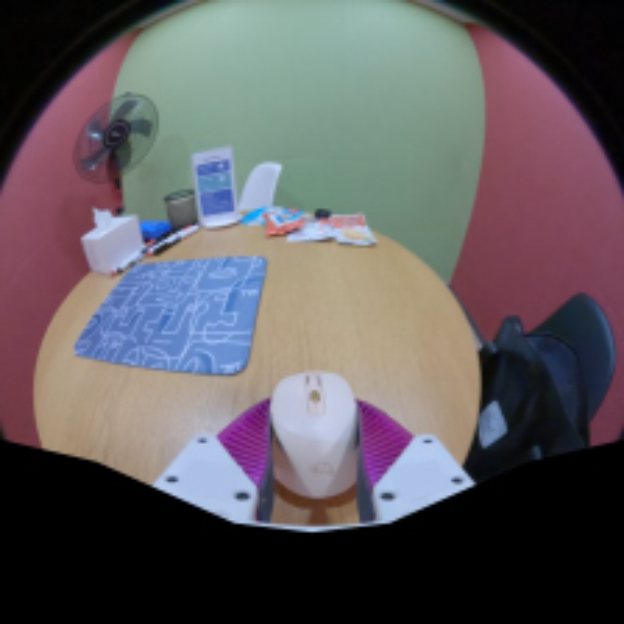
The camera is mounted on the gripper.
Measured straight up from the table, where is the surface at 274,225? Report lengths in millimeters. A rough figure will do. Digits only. 21
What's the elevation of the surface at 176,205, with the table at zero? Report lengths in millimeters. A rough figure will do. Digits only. 71
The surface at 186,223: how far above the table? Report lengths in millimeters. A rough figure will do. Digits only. 18
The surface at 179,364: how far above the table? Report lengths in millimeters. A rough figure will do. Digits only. 0
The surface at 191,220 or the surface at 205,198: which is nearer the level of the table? surface at 191,220
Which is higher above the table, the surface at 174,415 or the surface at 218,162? surface at 218,162
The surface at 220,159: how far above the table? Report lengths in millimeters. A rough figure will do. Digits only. 171
